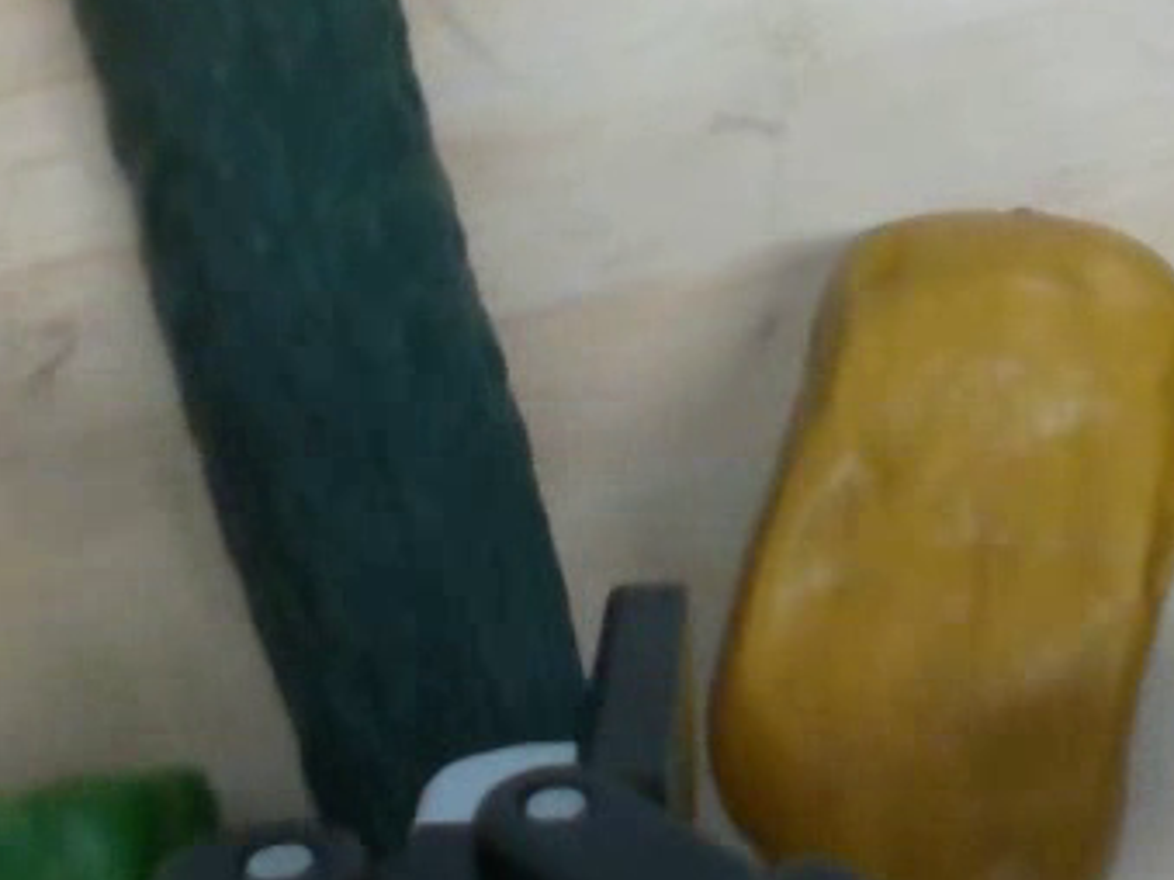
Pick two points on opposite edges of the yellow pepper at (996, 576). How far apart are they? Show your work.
Actual size ≈ 4.8 cm
Opposite edges: (759, 519), (1156, 615)
Apparent size = √((1156 − 759)² + (615 − 519)²) = 408 px
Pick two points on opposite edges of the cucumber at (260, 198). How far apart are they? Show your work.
Actual size ≈ 3.7 cm
Opposite edges: (140, 233), (433, 150)
Apparent size = √((433 − 140)² + (233 − 150)²) = 305 px
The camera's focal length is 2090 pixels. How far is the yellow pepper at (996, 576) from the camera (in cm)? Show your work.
Distance from the camera = focal length × actual size ÷ apparent size = 2090 × 4.8 ÷ 408 = 24.6 cm
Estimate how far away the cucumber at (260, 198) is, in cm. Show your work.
Distance from the camera = focal length × actual size ÷ apparent size = 2090 × 3.7 ÷ 305 = 25.4 cm
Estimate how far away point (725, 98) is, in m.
0.30
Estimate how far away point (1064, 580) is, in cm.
24.1
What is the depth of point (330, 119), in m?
0.26
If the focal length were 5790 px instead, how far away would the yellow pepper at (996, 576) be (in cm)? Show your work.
Distance from the camera = focal length × actual size ÷ apparent size = 5790 × 4.8 ÷ 408 = 68.1 cm
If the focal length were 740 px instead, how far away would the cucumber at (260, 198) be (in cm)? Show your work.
Distance from the camera = focal length × actual size ÷ apparent size = 740 × 3.7 ÷ 305 = 9.0 cm
